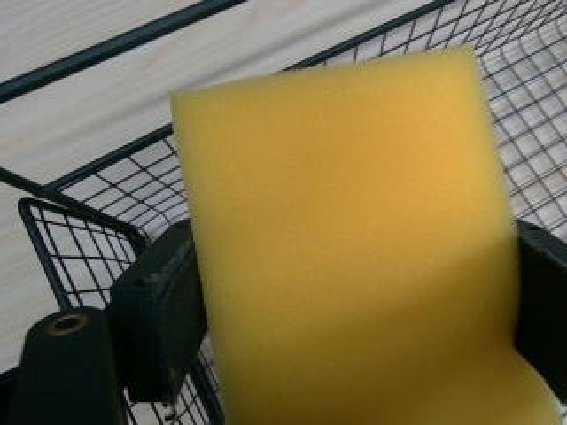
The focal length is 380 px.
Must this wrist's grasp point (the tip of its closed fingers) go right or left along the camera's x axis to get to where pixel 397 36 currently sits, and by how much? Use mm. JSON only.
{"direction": "right", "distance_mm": 47}

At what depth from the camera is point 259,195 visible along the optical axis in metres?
0.075

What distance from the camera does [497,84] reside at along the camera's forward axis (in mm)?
208

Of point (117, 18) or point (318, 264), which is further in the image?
point (117, 18)

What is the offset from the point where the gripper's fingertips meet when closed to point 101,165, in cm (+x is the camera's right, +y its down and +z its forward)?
(-8.0, -2.2, 2.1)

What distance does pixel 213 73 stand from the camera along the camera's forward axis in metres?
0.221

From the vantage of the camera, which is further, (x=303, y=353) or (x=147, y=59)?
(x=147, y=59)

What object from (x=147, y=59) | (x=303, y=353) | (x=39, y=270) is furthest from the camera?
(x=147, y=59)

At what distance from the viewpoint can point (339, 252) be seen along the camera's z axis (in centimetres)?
7.5

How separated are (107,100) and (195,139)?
174 mm

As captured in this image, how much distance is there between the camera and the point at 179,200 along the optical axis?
0.204 meters

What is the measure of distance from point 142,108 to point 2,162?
0.259 ft

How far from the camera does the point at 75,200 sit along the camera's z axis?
5.68 inches

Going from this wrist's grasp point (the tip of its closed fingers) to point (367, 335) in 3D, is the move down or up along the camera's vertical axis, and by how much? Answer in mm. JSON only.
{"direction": "down", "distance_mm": 18}

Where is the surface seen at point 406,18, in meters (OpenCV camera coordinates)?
(0.046, -0.073, 0.140)

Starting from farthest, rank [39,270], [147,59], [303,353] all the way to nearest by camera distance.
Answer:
[147,59] → [39,270] → [303,353]

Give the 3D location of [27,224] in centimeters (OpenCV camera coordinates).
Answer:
(-7.8, 0.4, 12.3)

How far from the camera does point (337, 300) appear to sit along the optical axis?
74 millimetres

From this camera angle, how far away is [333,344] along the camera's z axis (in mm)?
73

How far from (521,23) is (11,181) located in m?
0.257

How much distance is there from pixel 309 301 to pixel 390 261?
0.71 inches

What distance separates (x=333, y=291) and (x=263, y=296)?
0.54 inches

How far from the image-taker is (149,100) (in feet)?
0.722

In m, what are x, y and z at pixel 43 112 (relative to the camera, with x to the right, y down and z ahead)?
(-0.132, -0.055, 0.222)

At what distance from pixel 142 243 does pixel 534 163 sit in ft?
0.693

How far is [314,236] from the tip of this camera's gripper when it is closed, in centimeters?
3.9

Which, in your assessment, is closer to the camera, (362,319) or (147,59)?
(362,319)
